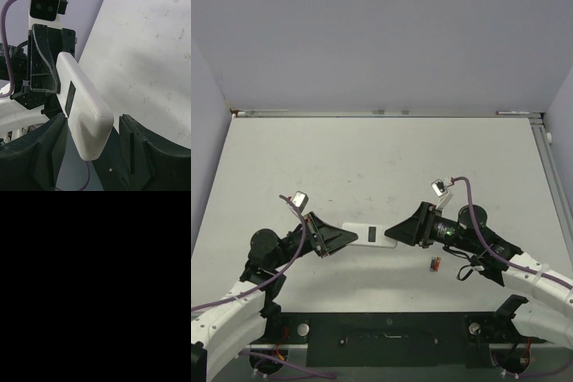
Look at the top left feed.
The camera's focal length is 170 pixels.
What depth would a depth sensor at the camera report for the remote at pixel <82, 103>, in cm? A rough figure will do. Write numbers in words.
Fifteen centimetres.

